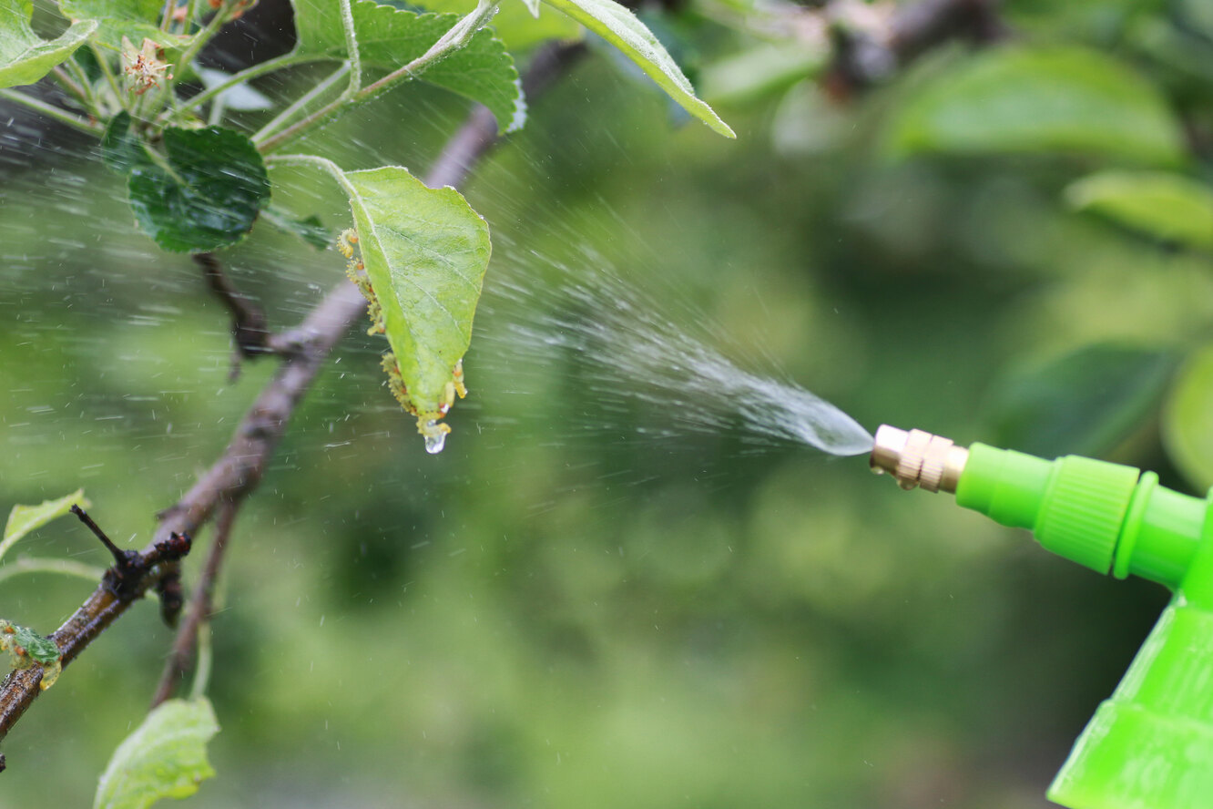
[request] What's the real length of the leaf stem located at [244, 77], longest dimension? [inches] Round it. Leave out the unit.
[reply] 1
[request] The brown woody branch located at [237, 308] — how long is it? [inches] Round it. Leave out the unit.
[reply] 1
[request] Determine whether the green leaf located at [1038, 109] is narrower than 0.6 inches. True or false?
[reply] False
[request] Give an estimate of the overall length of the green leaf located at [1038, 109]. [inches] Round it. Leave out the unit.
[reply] 3
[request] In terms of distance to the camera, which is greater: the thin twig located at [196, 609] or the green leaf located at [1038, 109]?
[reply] green leaf
